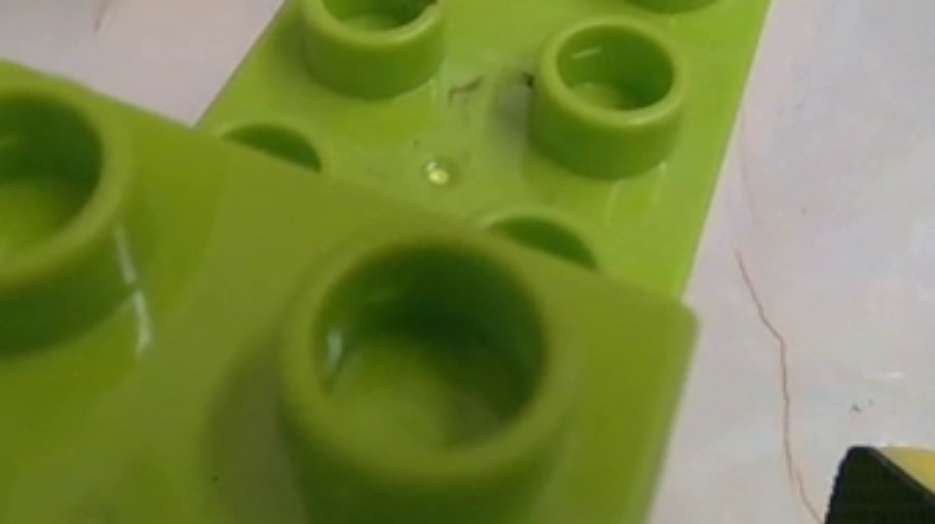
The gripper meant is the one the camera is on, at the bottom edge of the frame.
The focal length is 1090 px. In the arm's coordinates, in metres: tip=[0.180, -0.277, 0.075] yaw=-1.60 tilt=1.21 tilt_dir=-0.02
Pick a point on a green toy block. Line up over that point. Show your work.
Green toy block: at (511, 48)
Where the gripper would land: (380, 504)
Error right in the image ≈ 0.010 m
Error up in the image ≈ 0.015 m
Image right, in the arm's axes = (cos(yaw), sin(yaw)) = (cos(-1.60), sin(-1.60)) = (-0.029, -1.000)
Image up, in the arm's axes = (-sin(yaw), cos(yaw)) = (1.000, -0.029)
Move = error right · image right + error up · image up = 0.010 · (-0.029, -1.000) + 0.015 · (1.000, -0.029) = (0.015, -0.010) m
New position = tip + move = (0.180, -0.277) + (0.015, -0.010) = (0.195, -0.287) m
Distance to move = √(0.015² + (-0.010)²) = 0.018 m
Lined up before the move (within 0.02 m)? 0.018 < 0.02, so yes
